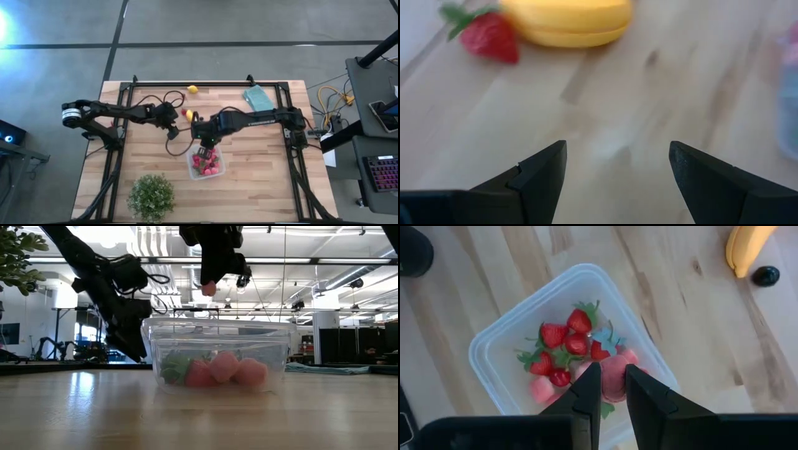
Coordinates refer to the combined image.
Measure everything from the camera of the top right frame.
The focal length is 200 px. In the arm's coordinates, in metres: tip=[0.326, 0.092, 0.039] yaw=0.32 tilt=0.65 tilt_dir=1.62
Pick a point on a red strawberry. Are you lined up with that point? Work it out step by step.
Red strawberry: pixel (487, 38)
Where the gripper would land if it went straight down: (605, 154)
Offset right in the image ≈ -0.077 m
Offset up in the image ≈ 0.062 m
Image right, in the arm's axes = (cos(yaw), sin(yaw)) = (cos(0.32), sin(0.32)) = (0.949, 0.315)
Image up, in the arm's axes = (-sin(yaw), cos(yaw)) = (-0.315, 0.949)
Move = offset right × image right + offset up × image up = -0.077 × (0.949, 0.315) + 0.062 × (-0.315, 0.949) = (-0.093, 0.035) m
Goal = tip + move = (0.326, 0.092) + (-0.093, 0.035) = (0.233, 0.127) m
Distance to move = √((-0.093)² + 0.035²) = 0.099 m
Lined up (within 0.02 m)? 0.099 ≥ 0.02, so no
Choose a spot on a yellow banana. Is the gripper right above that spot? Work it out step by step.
Yellow banana: pixel (567, 22)
Where the gripper would land if it went straight down: (605, 154)
Offset right in the image ≈ -0.031 m
Offset up in the image ≈ 0.078 m
Image right, in the arm's axes = (cos(yaw), sin(yaw)) = (cos(0.32), sin(0.32)) = (0.949, 0.315)
Image up, in the arm's axes = (-sin(yaw), cos(yaw)) = (-0.315, 0.949)
Move = offset right × image right + offset up × image up = -0.031 × (0.949, 0.315) + 0.078 × (-0.315, 0.949) = (-0.054, 0.064) m
Goal = tip + move = (0.326, 0.092) + (-0.054, 0.064) = (0.272, 0.156) m
Distance to move = √((-0.054)² + 0.064²) = 0.084 m
Lined up (within 0.02 m)? 0.084 ≥ 0.02, so no
